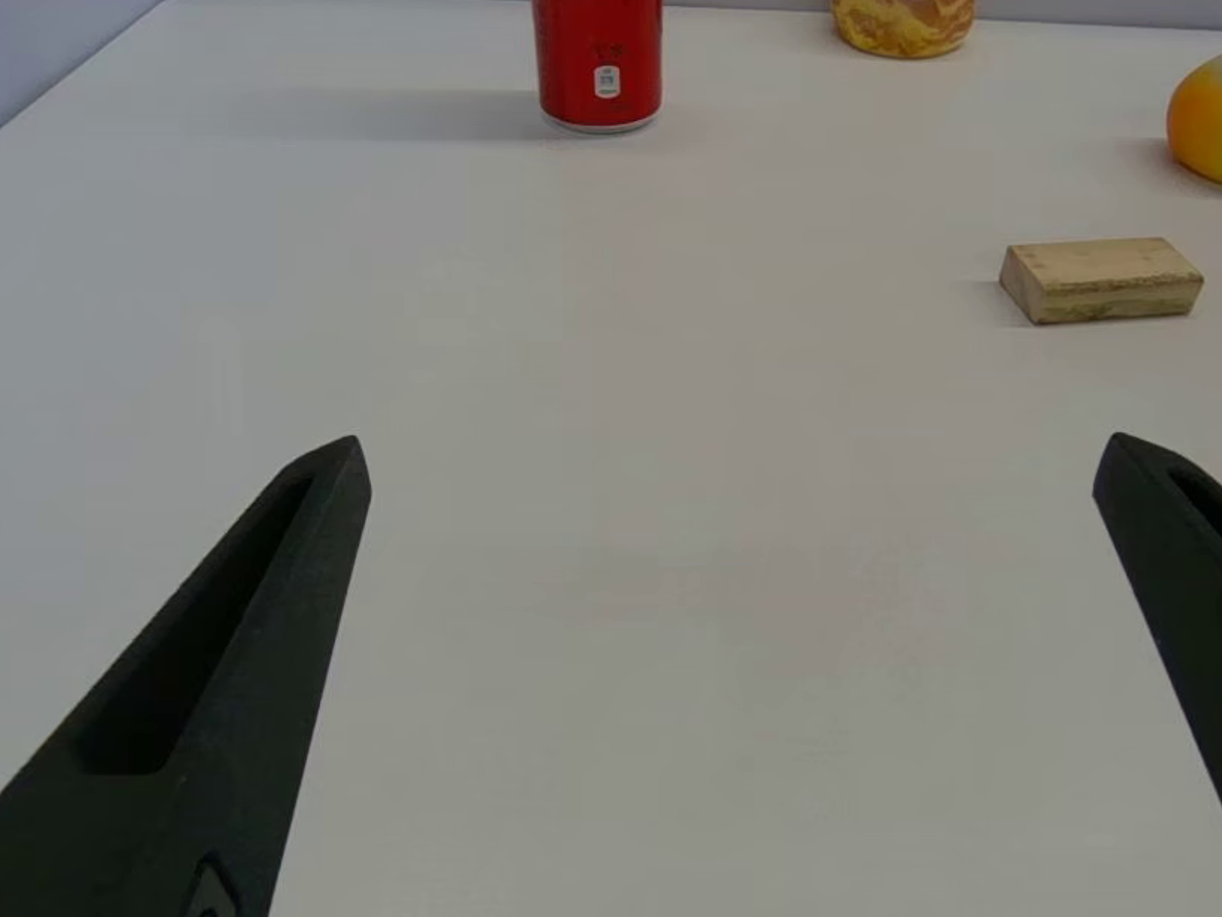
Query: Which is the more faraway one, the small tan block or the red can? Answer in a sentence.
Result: I think the red can.
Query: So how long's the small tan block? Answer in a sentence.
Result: It measures roughly 0.068 m.
